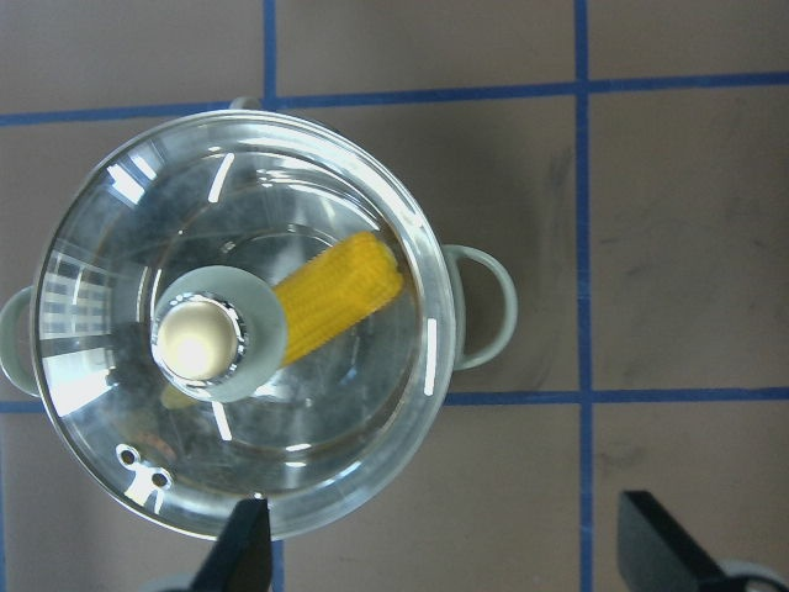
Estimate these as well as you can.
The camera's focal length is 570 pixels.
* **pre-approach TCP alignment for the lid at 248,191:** 0.11 m to the left, 0.11 m up
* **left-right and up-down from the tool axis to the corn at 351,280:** 0.04 m to the left, 0.05 m up
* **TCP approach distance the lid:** 0.24 m
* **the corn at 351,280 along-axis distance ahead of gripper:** 0.20 m
